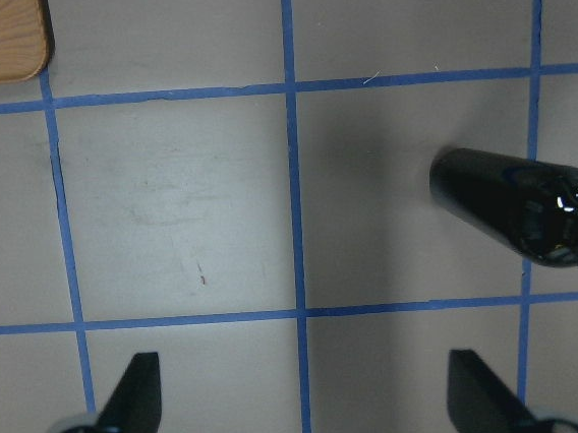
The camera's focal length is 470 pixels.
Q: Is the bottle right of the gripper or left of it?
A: right
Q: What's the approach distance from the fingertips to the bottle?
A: 6.1 inches
